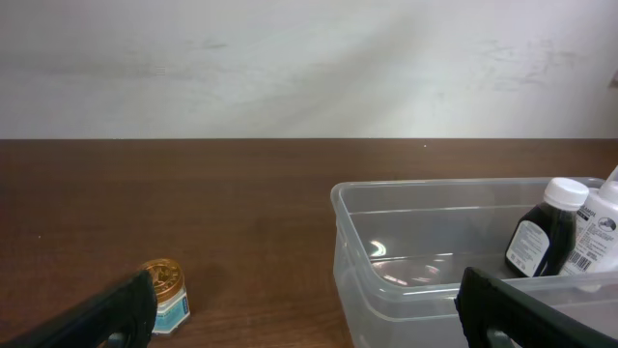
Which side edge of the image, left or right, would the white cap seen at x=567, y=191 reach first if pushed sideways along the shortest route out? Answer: right
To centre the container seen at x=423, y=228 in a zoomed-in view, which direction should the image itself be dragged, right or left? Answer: left
